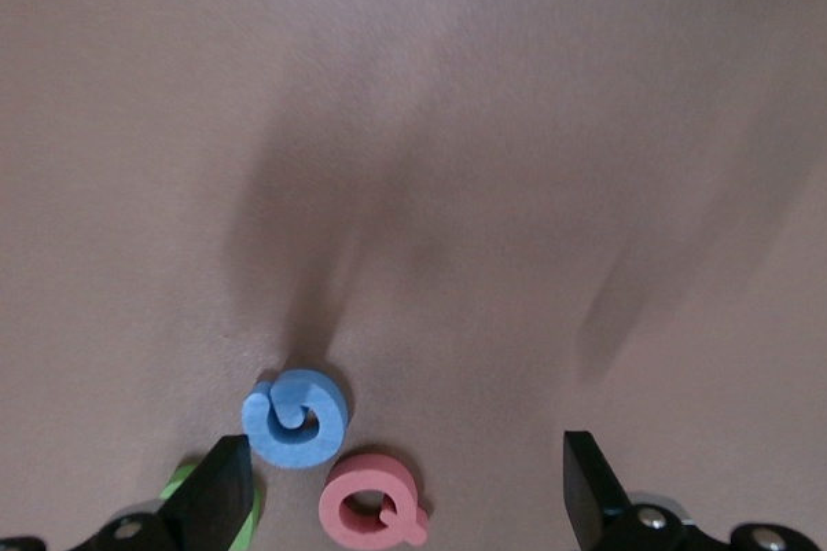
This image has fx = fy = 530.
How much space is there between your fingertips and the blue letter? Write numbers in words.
Four centimetres
